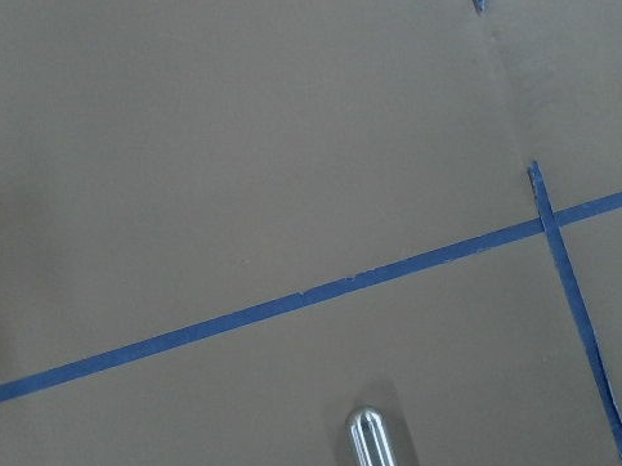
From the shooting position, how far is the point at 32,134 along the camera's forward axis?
383 millimetres

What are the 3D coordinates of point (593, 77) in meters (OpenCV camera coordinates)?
(0.188, -0.103, 0.391)

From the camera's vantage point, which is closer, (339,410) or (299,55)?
(339,410)

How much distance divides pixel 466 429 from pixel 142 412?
7.83 inches

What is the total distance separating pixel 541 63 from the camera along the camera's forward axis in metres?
0.39

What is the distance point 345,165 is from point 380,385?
0.14m

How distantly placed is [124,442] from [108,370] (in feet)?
0.14

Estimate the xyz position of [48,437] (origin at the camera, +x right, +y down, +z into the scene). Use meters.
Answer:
(-0.156, 0.122, 0.363)

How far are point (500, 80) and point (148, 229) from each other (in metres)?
0.25

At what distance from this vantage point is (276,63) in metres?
0.39

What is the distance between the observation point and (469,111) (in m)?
0.39

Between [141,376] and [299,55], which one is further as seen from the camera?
[299,55]

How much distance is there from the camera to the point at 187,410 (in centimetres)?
36.5

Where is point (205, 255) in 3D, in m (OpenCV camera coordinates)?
(-0.065, 0.014, 0.376)

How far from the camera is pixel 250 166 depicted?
382mm

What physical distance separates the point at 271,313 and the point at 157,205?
0.10m

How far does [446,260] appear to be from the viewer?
377mm

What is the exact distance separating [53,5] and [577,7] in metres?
0.34

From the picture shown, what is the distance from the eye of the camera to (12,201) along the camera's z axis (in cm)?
37.9

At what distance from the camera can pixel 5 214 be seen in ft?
1.24
